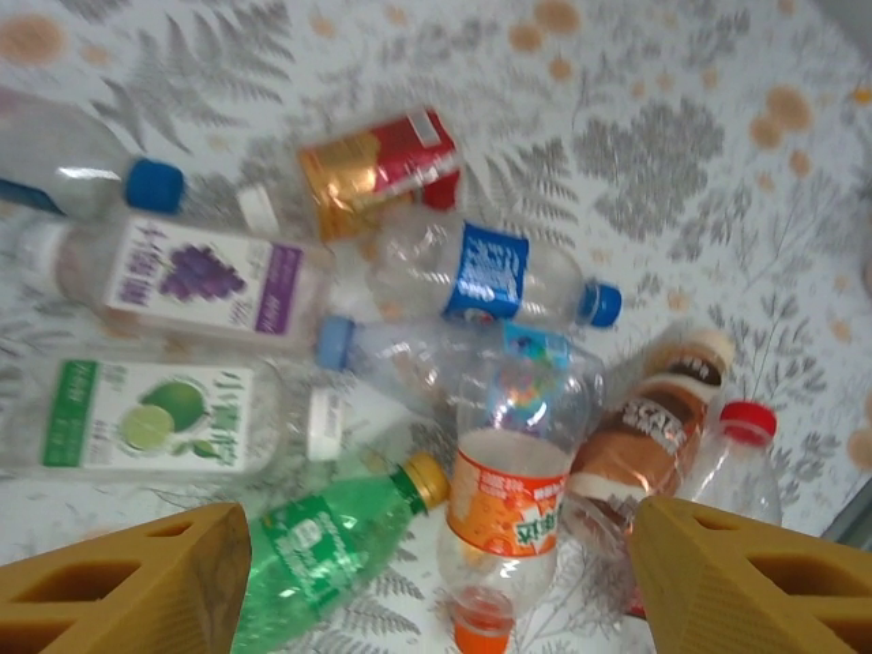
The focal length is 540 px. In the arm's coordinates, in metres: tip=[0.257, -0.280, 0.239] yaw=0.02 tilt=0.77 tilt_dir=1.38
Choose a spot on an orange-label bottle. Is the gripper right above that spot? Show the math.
Orange-label bottle: at (507, 511)
Going straight down, the gripper lands at: (369, 507)
Gap right in the image ~ 0.062 m
Gap up in the image ~ -0.002 m
Image right, in the arm's axes = (cos(yaw), sin(yaw)) = (cos(0.02), sin(0.02)) = (1.000, 0.020)
Image up, in the arm's axes = (-sin(yaw), cos(yaw)) = (-0.020, 1.000)
Move = gap right * image right + gap up * image up = 0.062 * (1.000, 0.020) + (-0.002) * (-0.020, 1.000) = (0.062, -0.001) m
New position = tip + move = (0.257, -0.280) + (0.062, -0.001) = (0.319, -0.281) m
Length of the move = sqrt(0.062**2 + (-0.001)**2) = 0.062 m
Lined up (within 0.02 m)? 0.062 >= 0.02, so no
